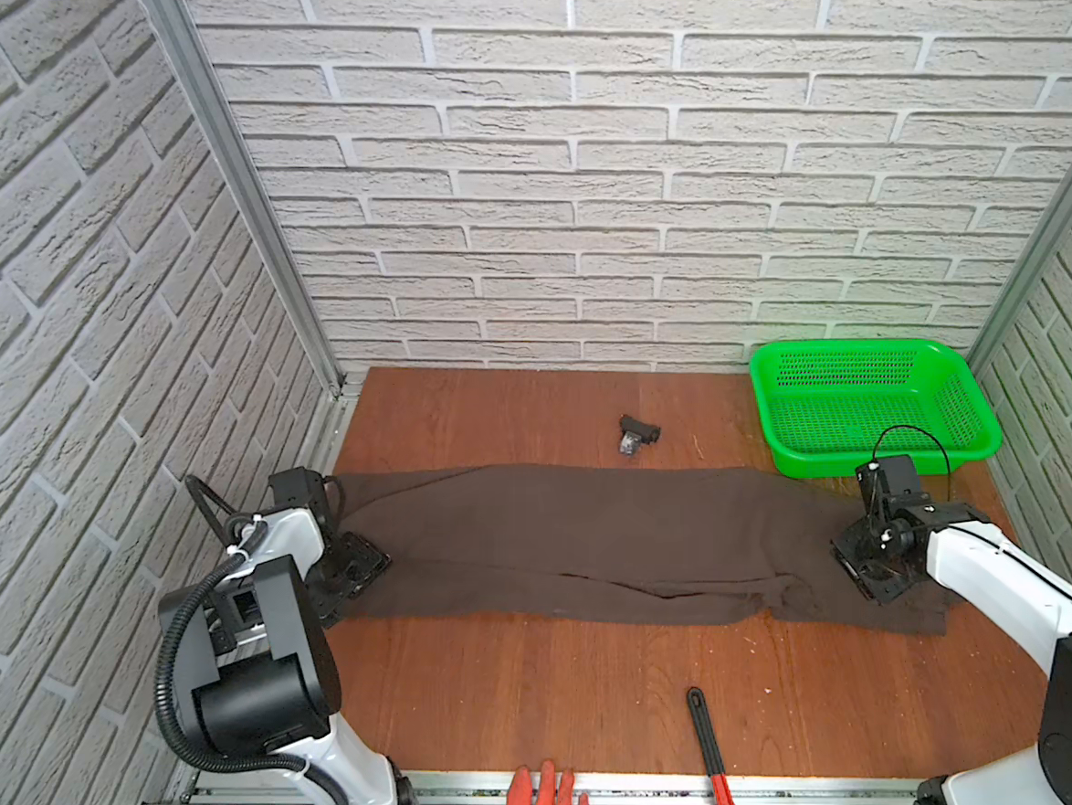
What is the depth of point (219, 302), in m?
0.920
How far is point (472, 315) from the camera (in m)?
1.174
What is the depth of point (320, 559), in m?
0.677
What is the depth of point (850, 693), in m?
0.880
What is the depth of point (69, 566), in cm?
66.3
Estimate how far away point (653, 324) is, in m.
1.197
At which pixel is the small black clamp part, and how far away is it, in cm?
(633, 433), 113.8 cm
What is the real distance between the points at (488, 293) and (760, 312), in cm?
47.8
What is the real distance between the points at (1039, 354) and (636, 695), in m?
0.842
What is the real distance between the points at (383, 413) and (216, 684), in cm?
76.8
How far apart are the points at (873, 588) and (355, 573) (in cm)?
65.2
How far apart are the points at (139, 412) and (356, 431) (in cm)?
41.9
